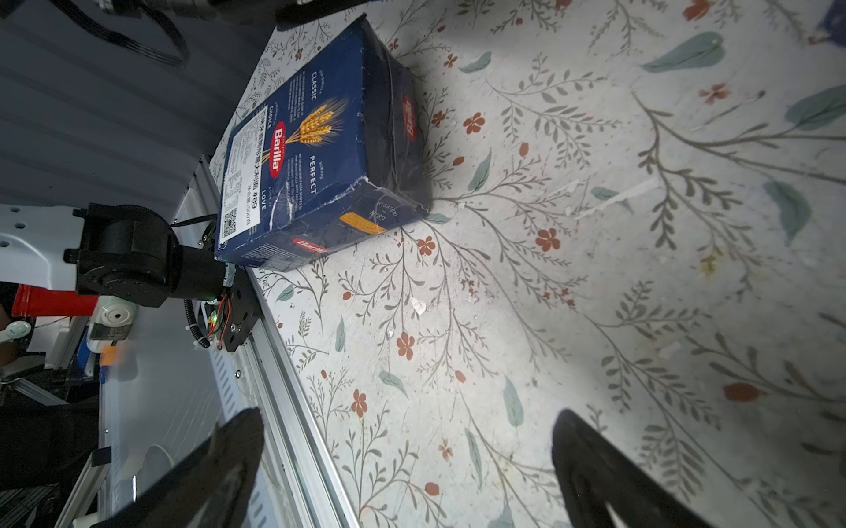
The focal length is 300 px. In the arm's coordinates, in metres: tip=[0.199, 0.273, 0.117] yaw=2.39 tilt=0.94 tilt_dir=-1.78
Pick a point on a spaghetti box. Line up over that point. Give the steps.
Spaghetti box: pixel (324, 180)
Spot straight below the gripper: (506, 391)
Offset right in the picture: about -0.084 m
Offset up in the picture: about 0.125 m
Picture right, in the arm's axes = (cos(yaw), sin(yaw)) = (cos(2.39), sin(2.39)) = (-0.731, 0.683)
Picture up, in the arm's axes = (-sin(yaw), cos(yaw)) = (-0.683, -0.731)
Move = offset right * picture right + offset up * picture up = -0.084 * (-0.731, 0.683) + 0.125 * (-0.683, -0.731) = (-0.024, -0.149) m
Target = tip + move = (0.199, 0.273) + (-0.024, -0.149) = (0.175, 0.124) m
Length of the move = sqrt((-0.024)^2 + (-0.149)^2) = 0.151 m
Lined up before the move (within 0.02 m)? 0.151 >= 0.02, so no
